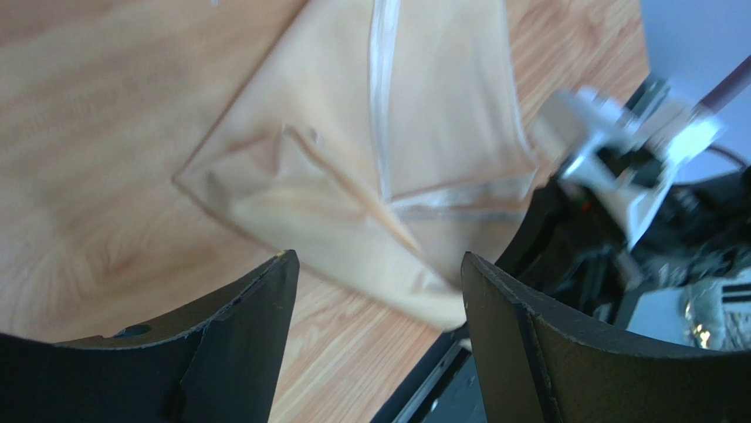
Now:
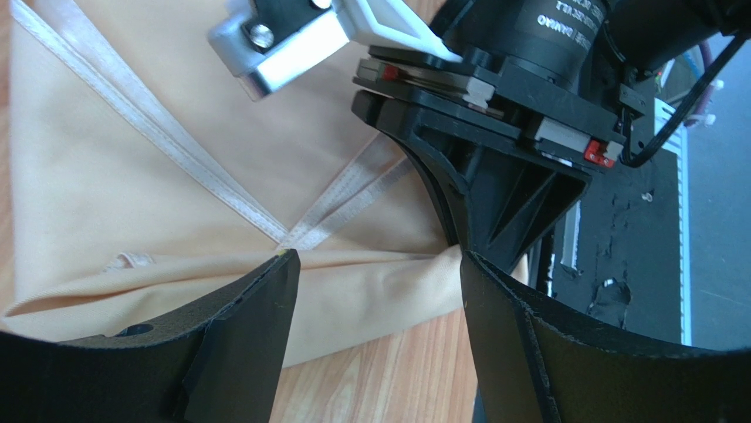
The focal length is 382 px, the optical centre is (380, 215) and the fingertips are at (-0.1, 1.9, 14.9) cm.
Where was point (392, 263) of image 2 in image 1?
[425, 267]
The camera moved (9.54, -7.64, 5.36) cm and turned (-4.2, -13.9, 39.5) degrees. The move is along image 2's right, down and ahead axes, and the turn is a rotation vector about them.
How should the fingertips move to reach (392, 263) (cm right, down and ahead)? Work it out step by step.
In image 1: (425, 267)
Lens distortion: small
With the camera's turn undone = (425, 267) rotated by (4.2, 13.9, -39.5) degrees = (531, 168)
Disparity in x = 531 - 392 = 139 px
Pixels from centre = 531 - 380 = 151 px
Depth = (focal length * move right - pixels from centre * move ahead) / disparity = (382 * 9.54 - 151 * 5.36) / 139 = (3644.28 - 809.36) / 139 = 2834.92 / 139 = 20.4 cm
Right of the camera = (x - centre x) * depth / focal length = (392 - 380) * 20.4 / 382 = 0.6 cm
Down from the camera = (y - centre y) * depth / focal length = (263 - 215) * 20.4 / 382 = 2.6 cm
Offset = (right, down, depth) - fingertips = (0.6, 2.6, 20.4) - (-0.1, 1.9, 14.9) = (0.7, 0.7, 5.5) cm
If I closed now, would that point be between the fingertips? no
